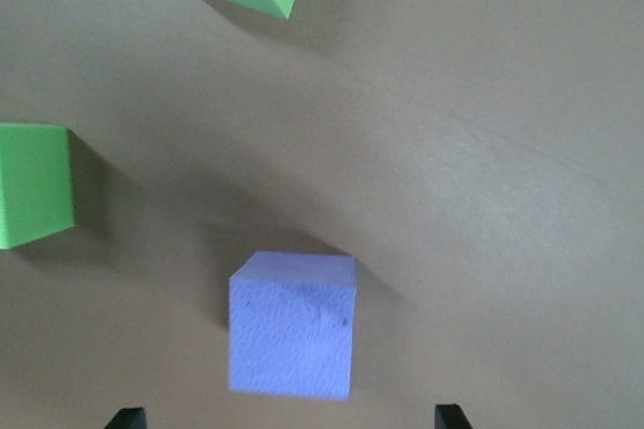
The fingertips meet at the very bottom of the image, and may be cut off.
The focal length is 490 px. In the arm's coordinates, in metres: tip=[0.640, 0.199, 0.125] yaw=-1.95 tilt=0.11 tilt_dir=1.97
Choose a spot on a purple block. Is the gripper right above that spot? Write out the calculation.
Purple block: at (292, 323)
Where the gripper would land: (310, 336)
Offset right in the picture ≈ -0.009 m
Offset up in the picture ≈ 0.006 m
Picture right, in the arm's axes = (cos(yaw), sin(yaw)) = (cos(-1.95), sin(-1.95)) = (-0.370, -0.929)
Picture up, in the arm's axes = (-sin(yaw), cos(yaw)) = (0.929, -0.370)
Move = offset right × picture right + offset up × picture up = -0.009 × (-0.370, -0.929) + 0.006 × (0.929, -0.370) = (0.009, 0.006) m
Target = tip + move = (0.640, 0.199) + (0.009, 0.006) = (0.649, 0.205) m
Distance to move = √(0.009² + 0.006²) = 0.011 m
Lined up (within 0.02 m)? 0.011 < 0.02, so yes
